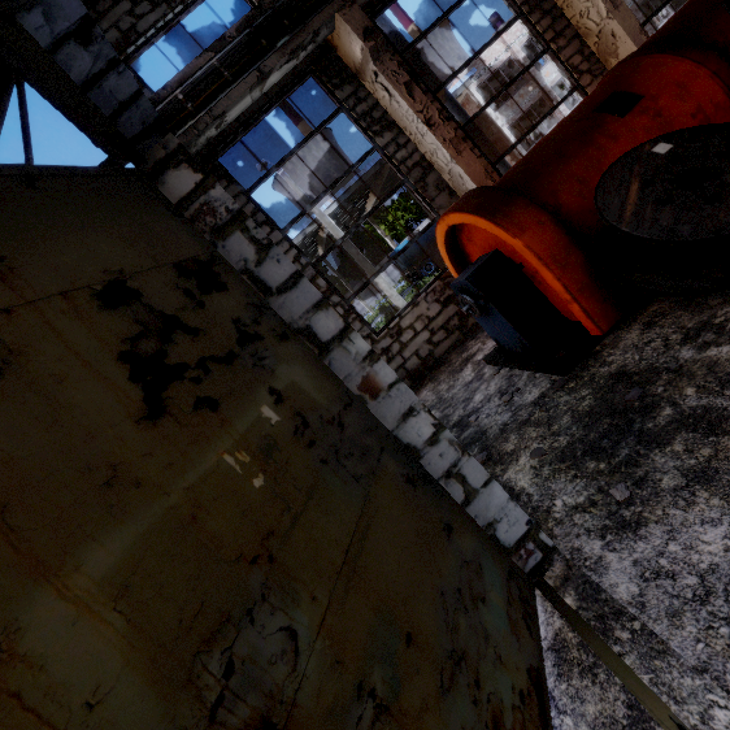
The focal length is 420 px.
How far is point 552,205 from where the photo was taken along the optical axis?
491 cm

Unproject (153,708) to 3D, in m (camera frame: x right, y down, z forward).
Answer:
(-0.57, 0.92, 1.13)

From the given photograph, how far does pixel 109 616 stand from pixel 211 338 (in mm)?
1258

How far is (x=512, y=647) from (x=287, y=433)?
5.85 ft

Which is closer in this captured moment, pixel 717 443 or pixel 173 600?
pixel 173 600

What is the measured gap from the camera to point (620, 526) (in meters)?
2.93

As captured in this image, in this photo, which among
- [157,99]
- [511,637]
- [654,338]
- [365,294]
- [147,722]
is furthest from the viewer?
[365,294]

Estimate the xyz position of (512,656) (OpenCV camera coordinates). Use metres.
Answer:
(0.82, 1.62, 2.37)

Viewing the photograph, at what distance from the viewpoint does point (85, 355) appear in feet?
5.13

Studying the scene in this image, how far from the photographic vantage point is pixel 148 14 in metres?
8.10

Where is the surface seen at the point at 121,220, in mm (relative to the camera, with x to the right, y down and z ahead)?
(-1274, -759, 2134)

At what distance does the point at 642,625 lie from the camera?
2.35m

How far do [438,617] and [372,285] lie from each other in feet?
172

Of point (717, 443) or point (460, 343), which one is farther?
point (460, 343)

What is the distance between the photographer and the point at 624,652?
231cm

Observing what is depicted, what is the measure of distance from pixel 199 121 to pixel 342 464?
25.5 feet

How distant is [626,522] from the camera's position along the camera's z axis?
2.92m

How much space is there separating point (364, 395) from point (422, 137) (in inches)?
302

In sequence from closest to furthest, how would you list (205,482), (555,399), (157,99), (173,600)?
(173,600) < (205,482) < (555,399) < (157,99)

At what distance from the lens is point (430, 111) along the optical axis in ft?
26.8

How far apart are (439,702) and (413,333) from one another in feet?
25.4

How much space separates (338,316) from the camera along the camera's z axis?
2739mm

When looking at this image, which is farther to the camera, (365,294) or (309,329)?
(365,294)
